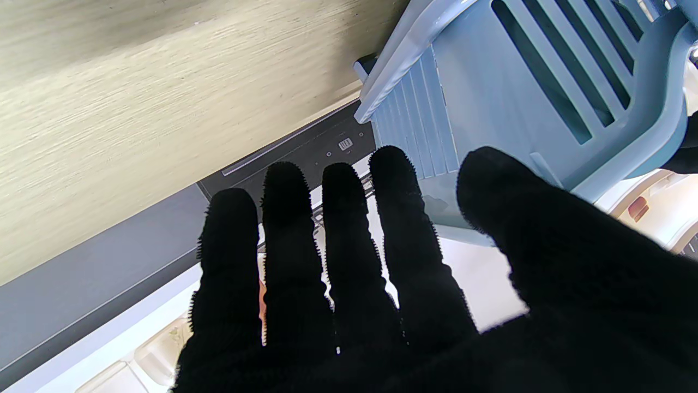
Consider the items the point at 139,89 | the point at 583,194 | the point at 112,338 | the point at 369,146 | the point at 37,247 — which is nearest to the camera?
the point at 583,194

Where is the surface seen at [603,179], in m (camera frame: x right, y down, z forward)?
(0.136, -0.008, 0.161)

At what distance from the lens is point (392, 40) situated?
23.6 cm

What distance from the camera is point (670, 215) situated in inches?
29.25

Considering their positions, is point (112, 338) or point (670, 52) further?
point (112, 338)

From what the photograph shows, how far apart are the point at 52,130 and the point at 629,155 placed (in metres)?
0.340

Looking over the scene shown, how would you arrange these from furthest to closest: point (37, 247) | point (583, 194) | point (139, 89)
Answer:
point (37, 247) > point (139, 89) > point (583, 194)

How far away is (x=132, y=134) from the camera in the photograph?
9.27 inches

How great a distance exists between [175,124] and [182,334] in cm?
37.3

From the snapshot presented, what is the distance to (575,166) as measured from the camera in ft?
0.553

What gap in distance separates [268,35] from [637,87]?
24.5cm

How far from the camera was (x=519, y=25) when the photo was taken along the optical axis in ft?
0.578

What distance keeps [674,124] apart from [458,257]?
1.694ft

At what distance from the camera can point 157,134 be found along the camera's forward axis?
259 mm

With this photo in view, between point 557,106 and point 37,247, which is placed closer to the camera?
point 557,106

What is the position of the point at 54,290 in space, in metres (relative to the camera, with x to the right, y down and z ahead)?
(-0.433, 0.139, 0.424)

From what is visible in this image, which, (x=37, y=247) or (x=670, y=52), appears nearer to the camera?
(x=670, y=52)

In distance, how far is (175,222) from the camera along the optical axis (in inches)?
19.20

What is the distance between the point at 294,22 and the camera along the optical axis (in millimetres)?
221

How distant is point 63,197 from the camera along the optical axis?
0.869 ft

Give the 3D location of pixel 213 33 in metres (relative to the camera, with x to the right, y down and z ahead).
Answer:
(-0.087, -0.100, 0.184)

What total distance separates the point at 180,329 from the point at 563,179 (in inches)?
21.52

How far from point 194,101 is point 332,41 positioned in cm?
13.8
